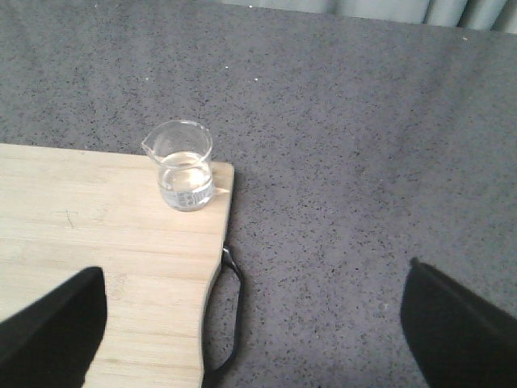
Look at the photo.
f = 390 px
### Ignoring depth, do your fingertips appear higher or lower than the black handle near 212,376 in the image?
Higher.

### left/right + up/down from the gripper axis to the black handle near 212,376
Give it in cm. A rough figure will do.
3 centimeters to the left, 13 centimeters down.

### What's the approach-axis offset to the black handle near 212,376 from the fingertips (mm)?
98 millimeters.

